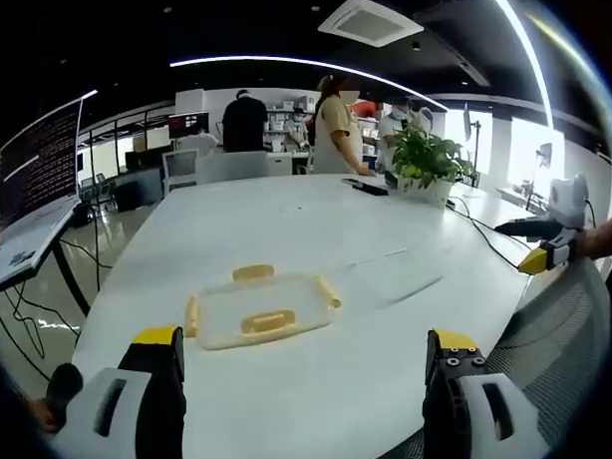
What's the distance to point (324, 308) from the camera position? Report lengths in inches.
10.3

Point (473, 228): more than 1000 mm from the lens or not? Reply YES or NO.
NO

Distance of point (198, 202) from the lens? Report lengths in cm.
70.8

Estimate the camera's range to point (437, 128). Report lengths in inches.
202.0

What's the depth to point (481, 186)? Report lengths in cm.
350.8

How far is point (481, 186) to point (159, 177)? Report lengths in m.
7.407

